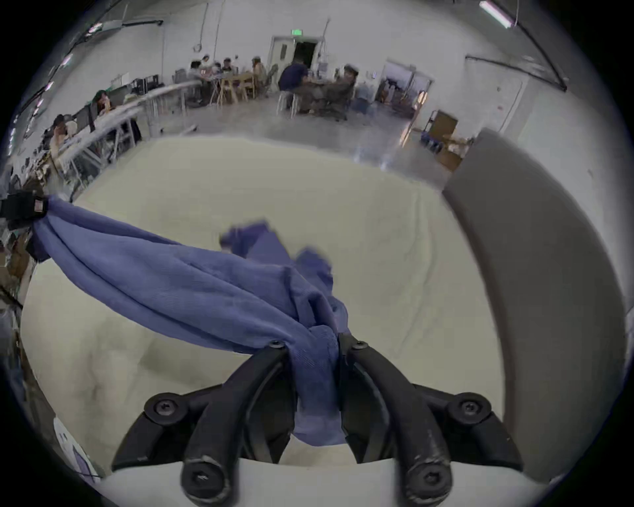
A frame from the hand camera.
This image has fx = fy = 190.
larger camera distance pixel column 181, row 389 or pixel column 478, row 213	Pixel column 478, row 213.
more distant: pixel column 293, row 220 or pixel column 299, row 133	Pixel column 299, row 133.
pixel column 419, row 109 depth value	446.2 cm.
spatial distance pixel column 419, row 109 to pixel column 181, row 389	760.4 cm.
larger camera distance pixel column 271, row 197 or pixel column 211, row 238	Pixel column 271, row 197.
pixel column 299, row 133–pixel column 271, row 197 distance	238.6 cm.
